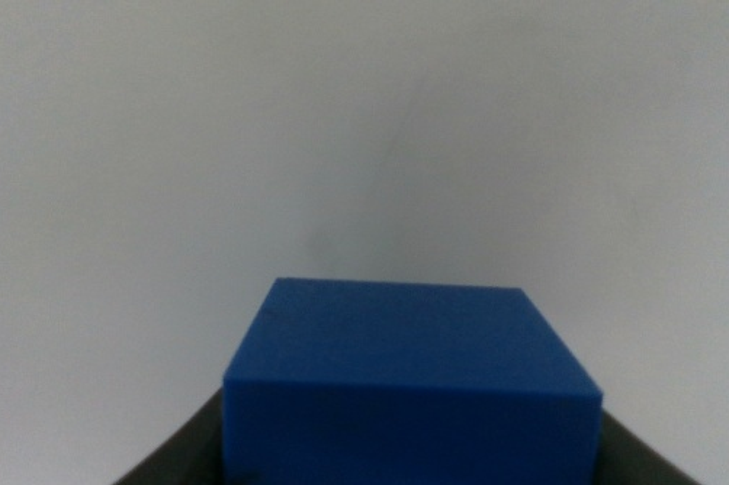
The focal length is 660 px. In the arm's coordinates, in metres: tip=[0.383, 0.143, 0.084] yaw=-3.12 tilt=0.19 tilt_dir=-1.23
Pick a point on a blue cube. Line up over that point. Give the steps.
Blue cube: pixel (411, 394)
Going straight down, the gripper lands at: (395, 435)
Error right in the image ≈ 0.002 m
Error up in the image ≈ 0.015 m
Image right, in the arm's axes = (cos(yaw), sin(yaw)) = (cos(-3.12), sin(-3.12)) = (-1.000, -0.022)
Image up, in the arm's axes = (-sin(yaw), cos(yaw)) = (0.022, -1.000)
Move = error right × image right + error up × image up = 0.002 × (-1.000, -0.022) + 0.015 × (0.022, -1.000) = (-0.002, -0.015) m
Goal = tip + move = (0.383, 0.143) + (-0.002, -0.015) = (0.381, 0.128) m
Distance to move = √((-0.002)² + (-0.015)²) = 0.015 m
Already lined up (within 0.02 m)? 0.015 < 0.02, so yes
